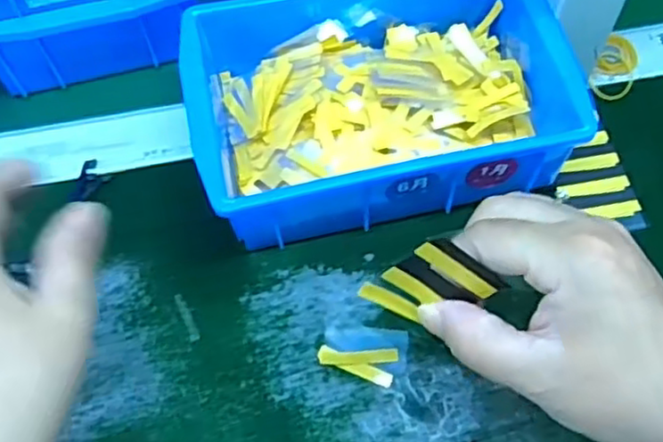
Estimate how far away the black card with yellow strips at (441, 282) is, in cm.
25.8
